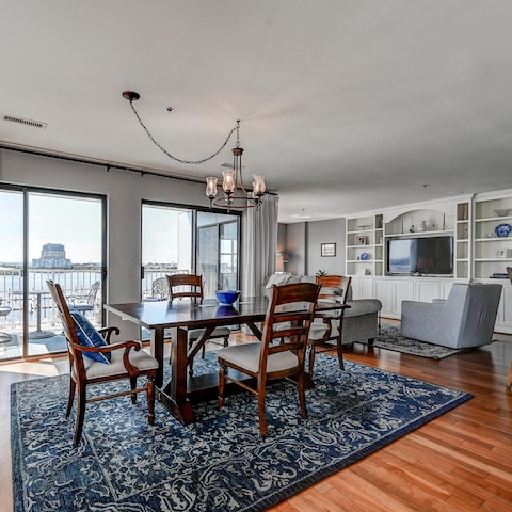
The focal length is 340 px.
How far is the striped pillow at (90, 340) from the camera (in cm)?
228.9
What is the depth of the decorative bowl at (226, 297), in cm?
304.3
